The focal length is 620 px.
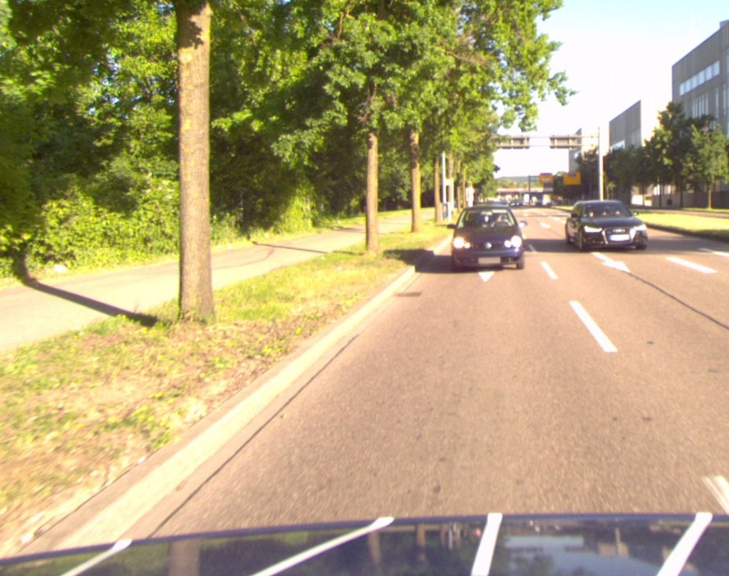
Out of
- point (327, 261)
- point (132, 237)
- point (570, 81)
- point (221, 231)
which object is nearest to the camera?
point (132, 237)

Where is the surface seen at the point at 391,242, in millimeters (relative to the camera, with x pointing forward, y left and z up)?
(23111, -1215, 1686)

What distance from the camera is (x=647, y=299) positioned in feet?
30.8

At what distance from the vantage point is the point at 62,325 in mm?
9100

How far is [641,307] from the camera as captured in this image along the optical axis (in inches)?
347

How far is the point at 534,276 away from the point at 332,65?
633 centimetres

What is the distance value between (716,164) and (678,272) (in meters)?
55.5

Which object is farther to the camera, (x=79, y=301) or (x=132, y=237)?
(x=132, y=237)

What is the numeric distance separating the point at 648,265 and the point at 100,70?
1155 centimetres

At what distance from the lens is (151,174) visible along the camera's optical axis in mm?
17956

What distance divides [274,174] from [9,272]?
12210 millimetres

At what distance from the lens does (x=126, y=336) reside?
8.30 m

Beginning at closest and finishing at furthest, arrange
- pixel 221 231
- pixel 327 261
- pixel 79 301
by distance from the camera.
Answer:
1. pixel 79 301
2. pixel 327 261
3. pixel 221 231

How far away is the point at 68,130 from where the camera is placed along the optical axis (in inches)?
673

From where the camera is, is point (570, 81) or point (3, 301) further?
point (570, 81)

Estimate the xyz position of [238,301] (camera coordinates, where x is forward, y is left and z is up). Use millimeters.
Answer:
(10778, 1868, -173)

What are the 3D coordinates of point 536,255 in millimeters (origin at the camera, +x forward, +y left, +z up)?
(17727, -5185, 905)

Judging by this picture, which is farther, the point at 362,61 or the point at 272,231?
the point at 272,231

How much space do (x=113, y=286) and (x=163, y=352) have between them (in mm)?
5956

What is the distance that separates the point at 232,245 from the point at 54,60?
1242cm

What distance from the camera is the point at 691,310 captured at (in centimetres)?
826

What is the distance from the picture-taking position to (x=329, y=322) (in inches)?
343

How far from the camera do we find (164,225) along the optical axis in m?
16.6
